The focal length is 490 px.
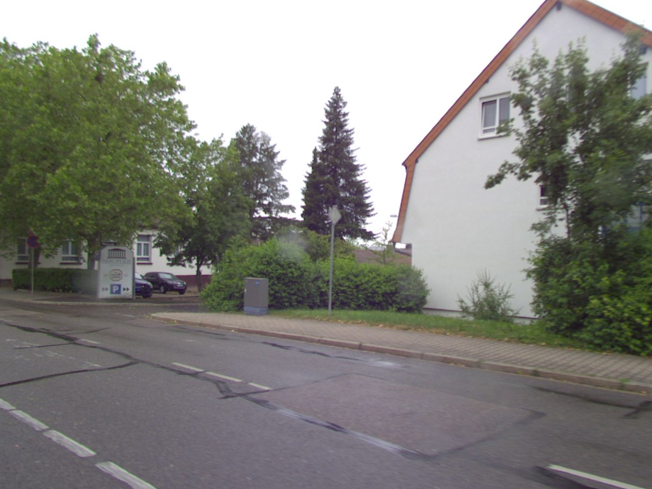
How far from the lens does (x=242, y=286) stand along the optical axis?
16376mm

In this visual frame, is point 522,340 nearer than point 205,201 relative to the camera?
Yes

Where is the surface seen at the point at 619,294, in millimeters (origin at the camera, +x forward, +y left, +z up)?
(8521, -5112, -851)

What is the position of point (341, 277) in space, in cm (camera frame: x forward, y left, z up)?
(1788, -57, -116)

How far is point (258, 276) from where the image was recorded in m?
16.0

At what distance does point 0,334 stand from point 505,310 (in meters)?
14.5

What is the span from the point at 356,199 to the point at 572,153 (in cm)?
3553

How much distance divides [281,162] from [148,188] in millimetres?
30599

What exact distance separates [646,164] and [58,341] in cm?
1192

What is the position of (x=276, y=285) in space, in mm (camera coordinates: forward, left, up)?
(16248, 1623, -1311)

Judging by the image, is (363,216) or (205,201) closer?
(205,201)

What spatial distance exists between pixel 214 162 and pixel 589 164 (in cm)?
1931

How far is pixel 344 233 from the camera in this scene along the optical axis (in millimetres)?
43245

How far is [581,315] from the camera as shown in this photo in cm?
910

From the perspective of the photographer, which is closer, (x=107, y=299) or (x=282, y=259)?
(x=282, y=259)

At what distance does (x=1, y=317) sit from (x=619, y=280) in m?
17.0

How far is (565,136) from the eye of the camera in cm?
972

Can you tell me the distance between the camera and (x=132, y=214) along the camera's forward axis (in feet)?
72.5

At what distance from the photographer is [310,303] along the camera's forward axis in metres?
17.3

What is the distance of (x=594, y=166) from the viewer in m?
9.72

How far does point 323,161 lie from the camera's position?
4519 centimetres

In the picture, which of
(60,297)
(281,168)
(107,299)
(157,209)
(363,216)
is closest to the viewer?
(157,209)

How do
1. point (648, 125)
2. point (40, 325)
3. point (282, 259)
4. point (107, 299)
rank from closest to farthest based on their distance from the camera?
point (648, 125) < point (40, 325) < point (282, 259) < point (107, 299)
